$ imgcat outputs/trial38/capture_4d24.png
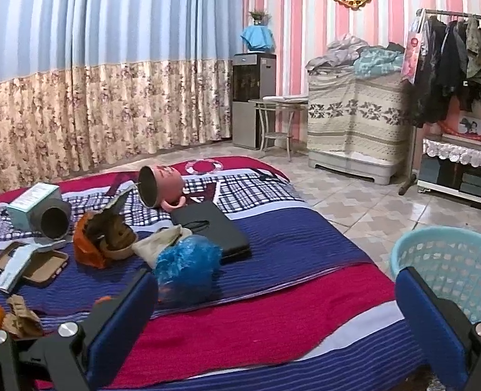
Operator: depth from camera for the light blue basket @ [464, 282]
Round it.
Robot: About 40 cm.
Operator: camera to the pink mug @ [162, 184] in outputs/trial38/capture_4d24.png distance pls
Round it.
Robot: About 50 cm.
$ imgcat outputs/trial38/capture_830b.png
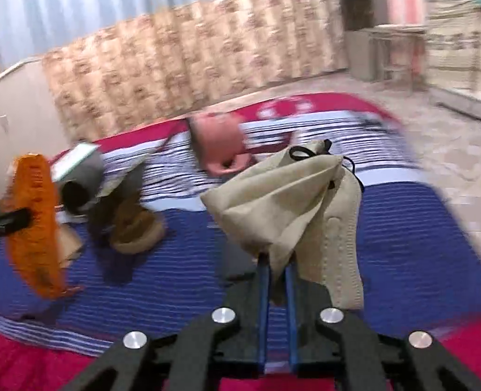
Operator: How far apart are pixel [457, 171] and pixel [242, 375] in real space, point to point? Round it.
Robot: About 139 cm.
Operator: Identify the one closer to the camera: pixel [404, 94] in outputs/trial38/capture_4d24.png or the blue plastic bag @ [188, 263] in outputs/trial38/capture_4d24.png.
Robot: The blue plastic bag @ [188, 263] in outputs/trial38/capture_4d24.png.
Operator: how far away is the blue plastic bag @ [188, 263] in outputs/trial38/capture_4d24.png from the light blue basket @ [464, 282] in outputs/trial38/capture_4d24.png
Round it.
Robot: About 48 cm.
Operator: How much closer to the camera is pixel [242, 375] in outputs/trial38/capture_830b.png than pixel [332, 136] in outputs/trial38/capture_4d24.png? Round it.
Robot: 207 cm.
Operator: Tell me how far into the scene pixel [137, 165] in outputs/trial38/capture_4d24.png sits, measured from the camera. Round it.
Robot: About 257 cm.
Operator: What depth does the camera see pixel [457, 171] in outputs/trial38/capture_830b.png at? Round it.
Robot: About 103 cm.
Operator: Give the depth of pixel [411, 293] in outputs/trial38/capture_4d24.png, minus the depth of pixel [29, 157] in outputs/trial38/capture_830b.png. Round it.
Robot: -12 cm.
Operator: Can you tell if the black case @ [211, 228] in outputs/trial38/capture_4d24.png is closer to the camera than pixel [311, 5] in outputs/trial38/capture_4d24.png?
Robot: Yes.
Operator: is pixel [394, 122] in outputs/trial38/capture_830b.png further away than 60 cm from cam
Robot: No.
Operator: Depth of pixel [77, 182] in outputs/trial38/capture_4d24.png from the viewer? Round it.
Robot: About 61 cm.
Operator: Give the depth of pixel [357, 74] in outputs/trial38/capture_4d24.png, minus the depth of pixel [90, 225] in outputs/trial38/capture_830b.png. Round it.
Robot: 154 cm.
